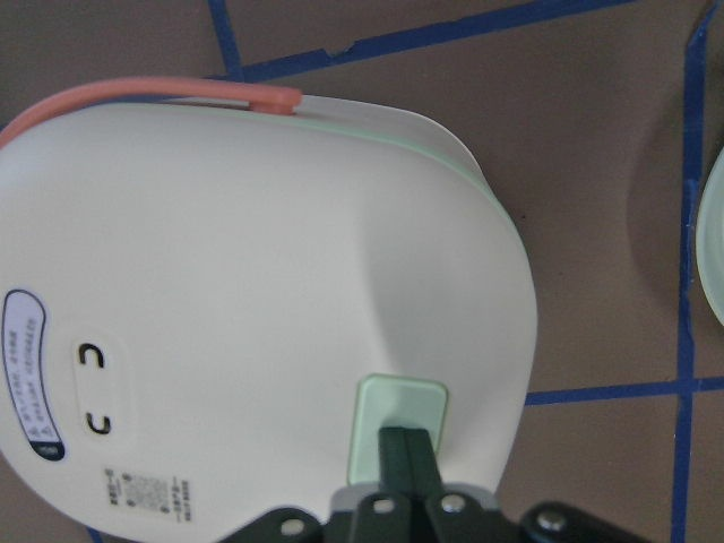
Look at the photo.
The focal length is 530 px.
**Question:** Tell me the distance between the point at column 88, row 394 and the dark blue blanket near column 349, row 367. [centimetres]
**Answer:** Can't see any dark blue blanket.

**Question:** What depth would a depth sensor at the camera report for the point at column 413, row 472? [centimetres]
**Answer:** 13.1

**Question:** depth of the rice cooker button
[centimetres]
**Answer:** 14.7

